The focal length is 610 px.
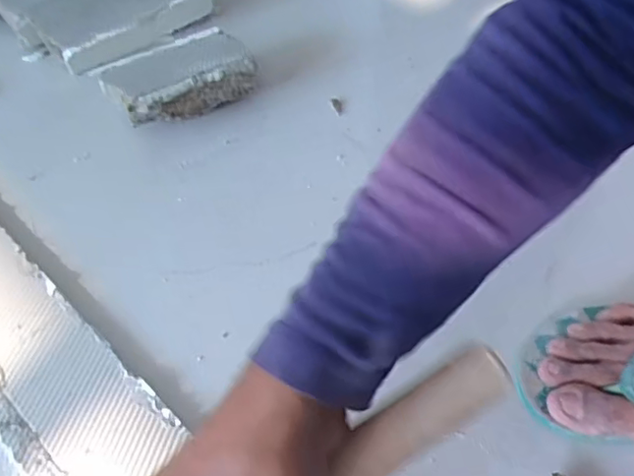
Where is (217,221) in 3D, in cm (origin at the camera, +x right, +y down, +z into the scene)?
(-8.9, -1.5, 54.8)

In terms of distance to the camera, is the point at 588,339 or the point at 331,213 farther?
the point at 331,213

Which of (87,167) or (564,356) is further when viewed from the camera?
(87,167)

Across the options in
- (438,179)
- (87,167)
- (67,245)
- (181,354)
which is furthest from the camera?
(87,167)

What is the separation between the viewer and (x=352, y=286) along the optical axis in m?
0.27

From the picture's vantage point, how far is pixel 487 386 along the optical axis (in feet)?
0.98

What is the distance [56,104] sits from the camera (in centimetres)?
67.7

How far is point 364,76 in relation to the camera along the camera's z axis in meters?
0.68

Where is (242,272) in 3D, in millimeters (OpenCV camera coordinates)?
(-63, 29, 516)

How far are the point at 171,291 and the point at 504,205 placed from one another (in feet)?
1.02

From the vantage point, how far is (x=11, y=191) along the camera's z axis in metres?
0.58

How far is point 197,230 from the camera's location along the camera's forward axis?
1.788 feet

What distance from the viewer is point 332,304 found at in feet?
0.87

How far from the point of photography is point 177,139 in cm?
61.0

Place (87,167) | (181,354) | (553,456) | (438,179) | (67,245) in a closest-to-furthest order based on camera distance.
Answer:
(438,179) → (553,456) → (181,354) → (67,245) → (87,167)

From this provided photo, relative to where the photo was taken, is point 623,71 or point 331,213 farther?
point 331,213

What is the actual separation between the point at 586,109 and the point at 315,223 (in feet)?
0.98

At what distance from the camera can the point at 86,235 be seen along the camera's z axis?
54.6cm

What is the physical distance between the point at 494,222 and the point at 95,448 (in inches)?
12.23

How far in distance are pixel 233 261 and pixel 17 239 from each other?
194 mm

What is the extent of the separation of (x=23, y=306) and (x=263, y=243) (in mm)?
200

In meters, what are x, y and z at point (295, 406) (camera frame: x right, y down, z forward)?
(-0.009, 0.071, 0.257)

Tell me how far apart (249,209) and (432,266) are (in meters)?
0.31
